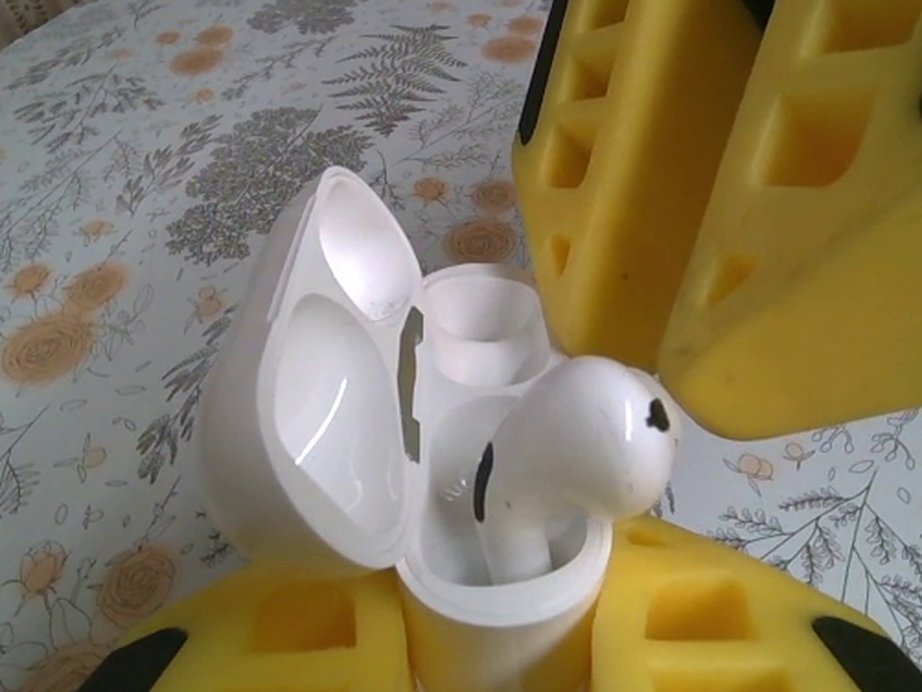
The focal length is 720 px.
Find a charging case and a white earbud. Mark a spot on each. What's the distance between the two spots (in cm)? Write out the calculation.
Charging case: pixel (361, 385), depth ~ 7.6 cm
White earbud: pixel (586, 444), depth ~ 6.1 cm
Difference in the image plane ~ 2.2 cm
Depth difference = 7.6 - 6.1 = 1.5 cm
Straight-line distance = sqrt(difference in the image plane**2 + depth difference**2) = sqrt(2.2**2 + 1.5**2) = 2.7 cm
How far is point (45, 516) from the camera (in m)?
0.28
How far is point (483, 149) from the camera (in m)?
0.45
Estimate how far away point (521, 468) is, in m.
0.07
